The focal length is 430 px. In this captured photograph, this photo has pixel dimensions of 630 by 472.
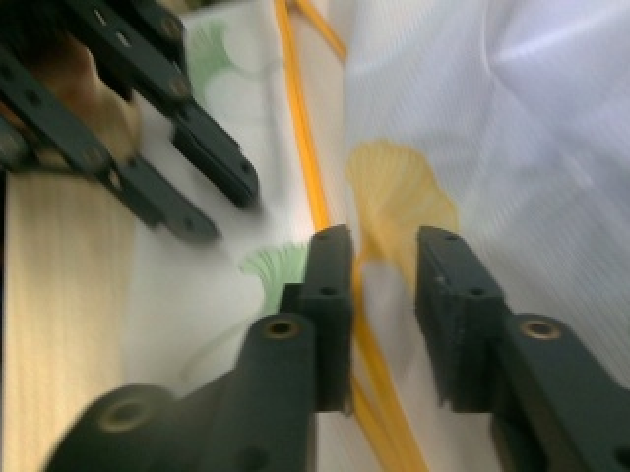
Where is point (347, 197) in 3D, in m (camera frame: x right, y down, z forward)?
(0.013, -0.015, 0.164)

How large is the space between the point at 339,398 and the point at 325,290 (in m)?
0.019

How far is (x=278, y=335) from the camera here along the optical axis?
0.223 ft

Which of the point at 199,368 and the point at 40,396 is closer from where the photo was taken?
the point at 199,368

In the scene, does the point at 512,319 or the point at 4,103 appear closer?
the point at 512,319

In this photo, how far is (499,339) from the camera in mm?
69

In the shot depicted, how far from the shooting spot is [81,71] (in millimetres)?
182

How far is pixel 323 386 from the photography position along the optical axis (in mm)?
76

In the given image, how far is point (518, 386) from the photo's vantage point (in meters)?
0.060

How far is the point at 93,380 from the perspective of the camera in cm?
16.5

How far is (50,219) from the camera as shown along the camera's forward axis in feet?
0.707

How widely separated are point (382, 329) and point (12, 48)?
0.145 metres

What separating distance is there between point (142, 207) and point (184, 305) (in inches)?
1.65

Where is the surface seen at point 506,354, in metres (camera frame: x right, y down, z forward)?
(0.030, 0.019, 0.065)

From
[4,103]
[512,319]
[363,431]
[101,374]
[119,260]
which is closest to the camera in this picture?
[512,319]

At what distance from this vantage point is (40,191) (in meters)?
0.229

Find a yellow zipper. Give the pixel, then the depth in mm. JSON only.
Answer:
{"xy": [310, 168], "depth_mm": 175}

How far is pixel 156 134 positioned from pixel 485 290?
18.6 centimetres
